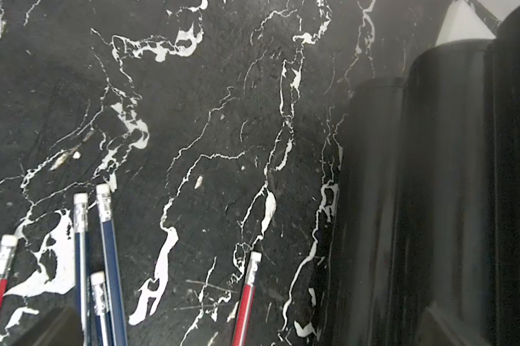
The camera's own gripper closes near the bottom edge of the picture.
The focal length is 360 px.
The distance from the gripper fingertips to the blue pencil at (120, 339) is what? (Unit: cm) Answer: Roughly 13.0 centimeters.
